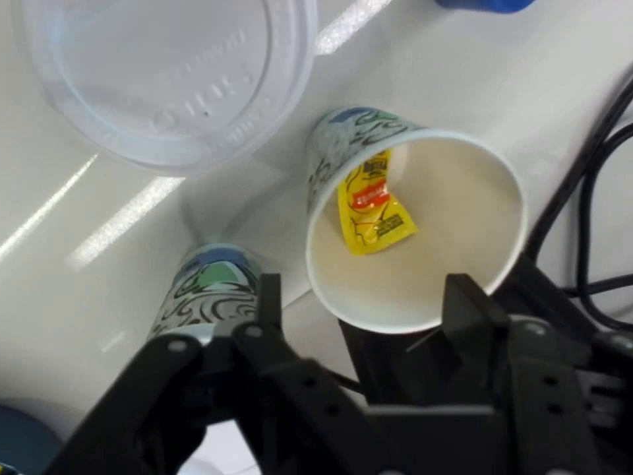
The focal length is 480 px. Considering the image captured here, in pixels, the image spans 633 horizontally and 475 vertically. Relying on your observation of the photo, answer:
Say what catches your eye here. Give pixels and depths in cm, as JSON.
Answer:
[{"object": "coffee cup", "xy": [446, 211], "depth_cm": 24.6}]

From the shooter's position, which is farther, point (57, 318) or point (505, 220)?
point (57, 318)

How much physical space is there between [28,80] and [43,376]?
0.698ft

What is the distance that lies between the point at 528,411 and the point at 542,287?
0.17 m

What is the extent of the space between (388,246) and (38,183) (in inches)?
8.13

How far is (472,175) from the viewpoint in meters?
0.22

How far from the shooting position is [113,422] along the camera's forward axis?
87mm

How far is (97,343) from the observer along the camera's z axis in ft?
1.10

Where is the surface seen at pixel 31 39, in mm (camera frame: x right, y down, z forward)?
(-80, -55, 130)

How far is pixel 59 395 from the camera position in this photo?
0.35m

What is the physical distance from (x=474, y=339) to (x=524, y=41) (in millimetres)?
201

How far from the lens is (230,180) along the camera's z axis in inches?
11.43

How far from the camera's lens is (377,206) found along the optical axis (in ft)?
0.85

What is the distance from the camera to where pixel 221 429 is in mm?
214

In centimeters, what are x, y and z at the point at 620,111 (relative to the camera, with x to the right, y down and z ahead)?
(17.7, -7.4, 29.9)

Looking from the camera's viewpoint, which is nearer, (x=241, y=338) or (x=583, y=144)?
(x=241, y=338)

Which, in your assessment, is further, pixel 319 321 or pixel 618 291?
pixel 618 291

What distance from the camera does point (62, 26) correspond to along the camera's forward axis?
0.13 meters
